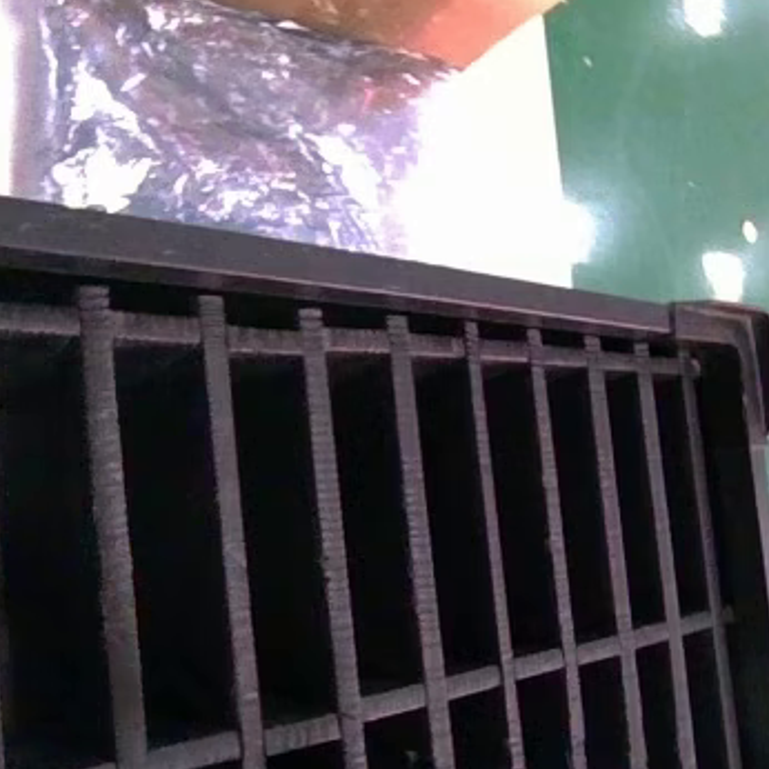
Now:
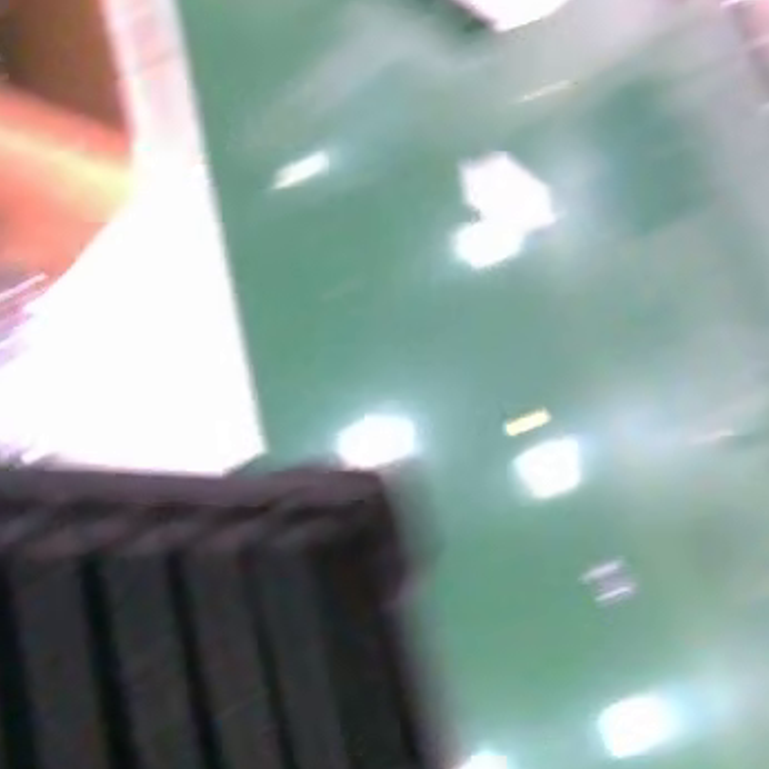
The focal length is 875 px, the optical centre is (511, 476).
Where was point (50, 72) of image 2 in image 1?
out of view
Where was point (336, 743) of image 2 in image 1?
[688, 572]
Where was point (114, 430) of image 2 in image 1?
[480, 230]
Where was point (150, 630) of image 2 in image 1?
[558, 449]
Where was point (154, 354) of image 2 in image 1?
[511, 151]
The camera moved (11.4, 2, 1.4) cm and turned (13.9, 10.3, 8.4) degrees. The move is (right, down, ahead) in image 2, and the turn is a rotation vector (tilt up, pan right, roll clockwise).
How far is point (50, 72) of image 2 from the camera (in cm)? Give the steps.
Same point in image 1: out of view, so can't triangulate
Estimated depth ≈ 50.9 cm
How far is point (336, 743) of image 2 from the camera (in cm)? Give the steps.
Same point in image 1: (688, 572)
Lens distortion: small
Corrected for the turn = (688, 572) rotated by (-13.9, -10.3, -8.4) degrees = (562, 775)
Shift in x = 562 - 336 = 226 px
Pixels from centre = 562 - 511 = 51 px
Depth = (focal length · move right - pixels from centre · move ahead) / shift = (875 · 11.4 - 51 · 1.4) / 226 = (9975 - 71.4) / 226 = 9903.6 / 226 = 43.8 cm
